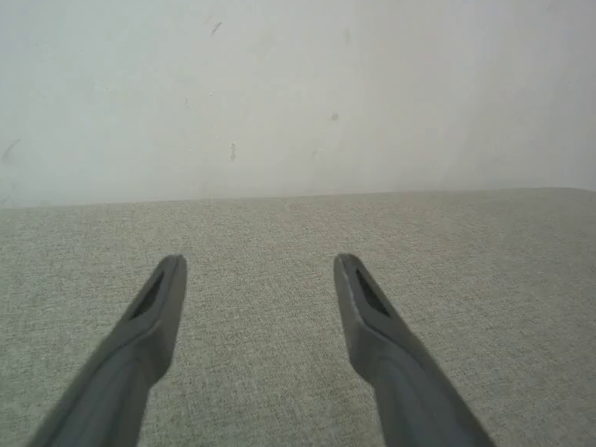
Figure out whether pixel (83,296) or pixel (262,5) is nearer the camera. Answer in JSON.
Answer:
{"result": "pixel (83,296)"}
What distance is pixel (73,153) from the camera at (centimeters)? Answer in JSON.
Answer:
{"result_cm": 38.0}
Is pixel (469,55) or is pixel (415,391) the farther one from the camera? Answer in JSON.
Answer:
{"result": "pixel (469,55)"}
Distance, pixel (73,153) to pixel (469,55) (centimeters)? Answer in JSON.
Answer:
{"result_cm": 48.9}
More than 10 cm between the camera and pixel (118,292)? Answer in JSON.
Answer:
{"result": true}
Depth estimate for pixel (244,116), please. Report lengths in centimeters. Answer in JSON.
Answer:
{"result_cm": 42.5}
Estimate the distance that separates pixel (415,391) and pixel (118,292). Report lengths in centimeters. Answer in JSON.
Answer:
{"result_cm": 17.3}
